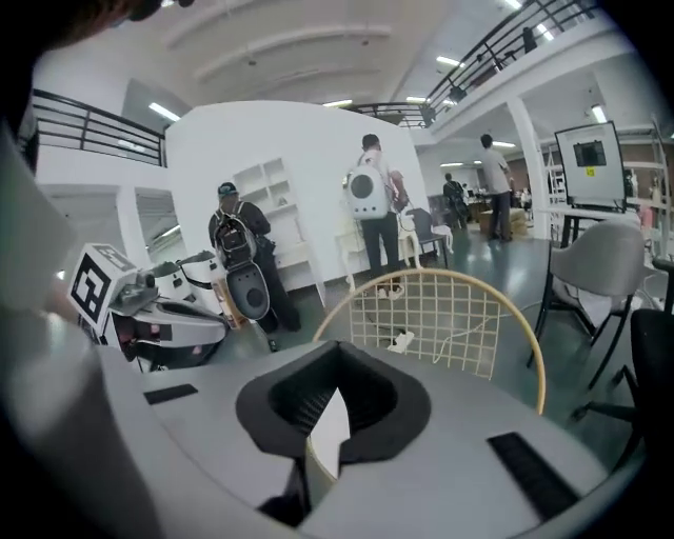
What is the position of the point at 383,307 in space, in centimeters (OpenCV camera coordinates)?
(44.3, 41.3, 151.5)

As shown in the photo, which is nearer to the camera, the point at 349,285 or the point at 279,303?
the point at 279,303

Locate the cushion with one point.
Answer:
(328, 436)

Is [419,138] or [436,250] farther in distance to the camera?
[419,138]

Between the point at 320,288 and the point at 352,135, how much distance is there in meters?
2.123

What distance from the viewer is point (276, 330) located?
1630 mm

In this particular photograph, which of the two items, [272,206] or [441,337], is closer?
[441,337]

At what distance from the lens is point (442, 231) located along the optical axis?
2113 mm

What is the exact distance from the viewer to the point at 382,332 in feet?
3.930

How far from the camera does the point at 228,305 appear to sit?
1724mm

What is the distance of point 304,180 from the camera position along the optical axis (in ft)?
6.353

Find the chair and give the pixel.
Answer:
(442, 316)

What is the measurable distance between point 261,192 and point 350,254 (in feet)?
4.763

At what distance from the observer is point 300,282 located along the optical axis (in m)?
2.308

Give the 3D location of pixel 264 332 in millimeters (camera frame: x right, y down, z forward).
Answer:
(-827, 738, 1617)

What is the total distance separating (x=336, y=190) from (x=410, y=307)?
1.689 meters

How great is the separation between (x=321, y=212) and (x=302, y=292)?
1193 mm

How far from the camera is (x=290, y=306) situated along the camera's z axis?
5.092 ft

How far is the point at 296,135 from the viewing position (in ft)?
5.799
